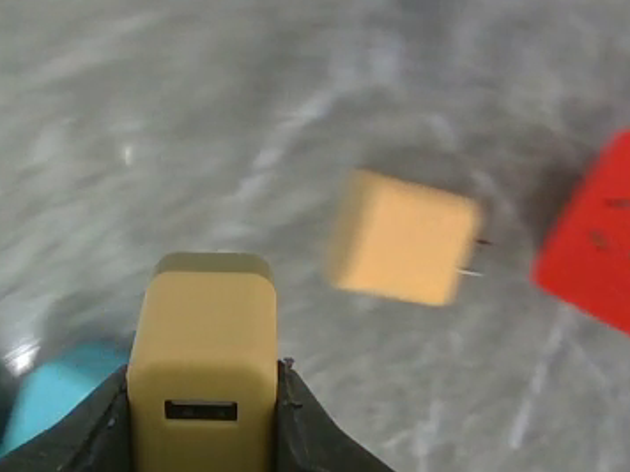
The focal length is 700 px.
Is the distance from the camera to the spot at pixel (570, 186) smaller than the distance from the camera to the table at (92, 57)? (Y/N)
N.
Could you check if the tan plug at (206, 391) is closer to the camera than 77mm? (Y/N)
N.
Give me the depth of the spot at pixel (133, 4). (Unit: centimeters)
23.2cm.
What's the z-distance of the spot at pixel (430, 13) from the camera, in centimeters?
26.1cm.
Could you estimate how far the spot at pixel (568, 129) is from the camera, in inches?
11.4in.
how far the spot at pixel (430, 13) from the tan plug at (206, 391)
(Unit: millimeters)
186mm.
